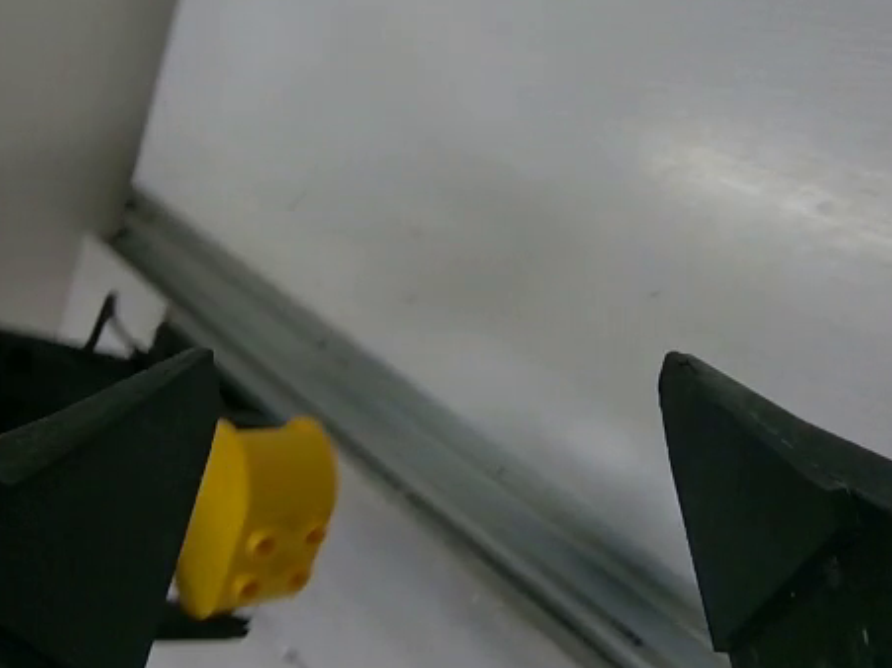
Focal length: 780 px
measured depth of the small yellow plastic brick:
0.224 meters
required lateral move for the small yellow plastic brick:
left
